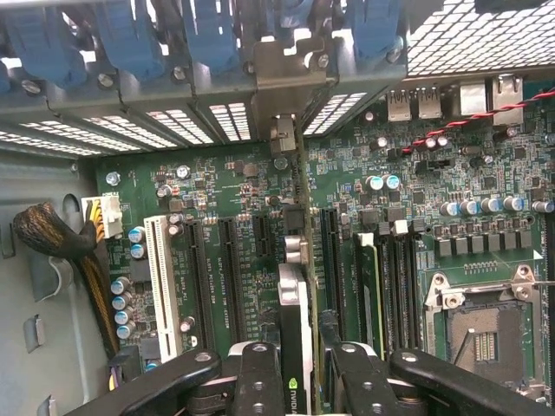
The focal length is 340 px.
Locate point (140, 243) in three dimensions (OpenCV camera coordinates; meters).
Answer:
(-0.081, 0.019, 0.202)

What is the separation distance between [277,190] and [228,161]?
34 mm

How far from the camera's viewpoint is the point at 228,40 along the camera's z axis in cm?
8.4

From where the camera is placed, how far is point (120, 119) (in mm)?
114

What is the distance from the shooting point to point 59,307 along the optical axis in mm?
169

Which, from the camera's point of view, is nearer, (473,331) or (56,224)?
(56,224)

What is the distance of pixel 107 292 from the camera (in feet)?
0.65

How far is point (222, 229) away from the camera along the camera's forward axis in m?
0.21

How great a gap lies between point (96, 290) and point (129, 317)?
0.086 feet

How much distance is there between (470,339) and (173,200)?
20.7 centimetres

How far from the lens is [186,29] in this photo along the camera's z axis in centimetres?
8.1

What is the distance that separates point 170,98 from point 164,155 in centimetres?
11.2

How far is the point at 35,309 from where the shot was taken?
0.15 meters

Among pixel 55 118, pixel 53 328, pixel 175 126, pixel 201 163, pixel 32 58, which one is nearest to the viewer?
pixel 32 58

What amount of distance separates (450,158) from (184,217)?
16.7 cm

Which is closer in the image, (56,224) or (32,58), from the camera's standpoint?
(32,58)

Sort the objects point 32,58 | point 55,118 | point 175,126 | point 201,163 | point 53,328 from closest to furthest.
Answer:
point 32,58, point 55,118, point 175,126, point 53,328, point 201,163

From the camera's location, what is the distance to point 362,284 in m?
0.21

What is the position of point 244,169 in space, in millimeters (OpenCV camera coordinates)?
(-19, -26, 206)

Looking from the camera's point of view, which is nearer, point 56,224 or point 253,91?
point 253,91

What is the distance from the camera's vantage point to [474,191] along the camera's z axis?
21.3 centimetres

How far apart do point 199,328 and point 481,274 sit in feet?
0.59

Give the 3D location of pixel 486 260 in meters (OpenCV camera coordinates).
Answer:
(0.134, 0.031, 0.215)
